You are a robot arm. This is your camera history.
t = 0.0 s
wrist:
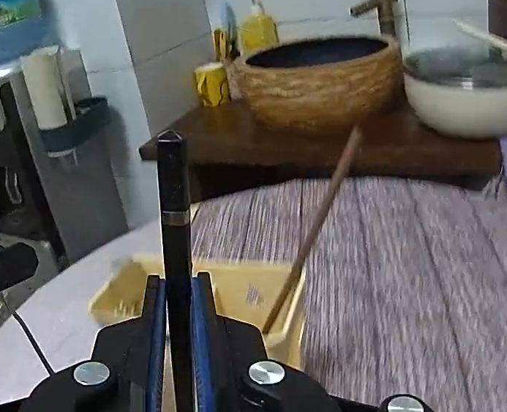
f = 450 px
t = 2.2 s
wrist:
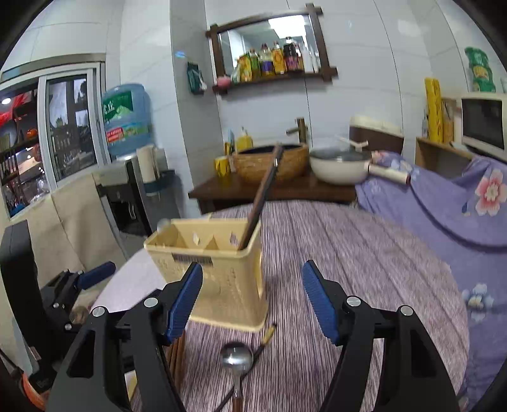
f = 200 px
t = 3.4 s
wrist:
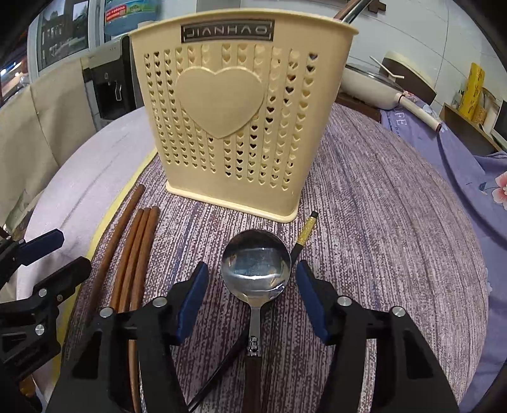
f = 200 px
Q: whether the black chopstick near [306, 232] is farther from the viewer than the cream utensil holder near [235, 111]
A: Yes.
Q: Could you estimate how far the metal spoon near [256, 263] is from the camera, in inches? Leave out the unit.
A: 4.4
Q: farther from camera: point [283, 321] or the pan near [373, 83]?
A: pan near [373, 83]
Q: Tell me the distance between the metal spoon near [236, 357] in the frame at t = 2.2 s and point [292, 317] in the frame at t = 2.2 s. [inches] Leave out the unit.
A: 4.4
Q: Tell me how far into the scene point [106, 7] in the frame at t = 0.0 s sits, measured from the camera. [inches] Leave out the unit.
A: 36.5
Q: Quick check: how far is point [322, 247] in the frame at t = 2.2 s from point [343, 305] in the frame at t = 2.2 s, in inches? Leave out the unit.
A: 13.9
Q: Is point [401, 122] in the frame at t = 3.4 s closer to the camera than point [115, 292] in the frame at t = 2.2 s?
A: No.
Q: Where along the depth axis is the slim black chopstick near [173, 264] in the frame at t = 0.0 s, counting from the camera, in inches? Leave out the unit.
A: 4.3
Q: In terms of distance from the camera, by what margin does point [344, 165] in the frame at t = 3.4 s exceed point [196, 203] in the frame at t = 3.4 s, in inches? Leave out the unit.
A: 2.4
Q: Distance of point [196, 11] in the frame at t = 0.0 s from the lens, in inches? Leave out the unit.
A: 47.4
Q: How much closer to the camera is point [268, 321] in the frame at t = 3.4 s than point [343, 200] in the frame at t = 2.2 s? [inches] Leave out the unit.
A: 23.1
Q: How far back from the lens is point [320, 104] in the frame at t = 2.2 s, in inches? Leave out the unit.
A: 37.5
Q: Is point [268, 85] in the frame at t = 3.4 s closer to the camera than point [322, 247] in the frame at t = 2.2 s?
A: Yes.
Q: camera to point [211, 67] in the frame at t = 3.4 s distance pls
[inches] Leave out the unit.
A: 3.3
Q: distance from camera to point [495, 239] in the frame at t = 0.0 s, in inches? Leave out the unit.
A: 20.4
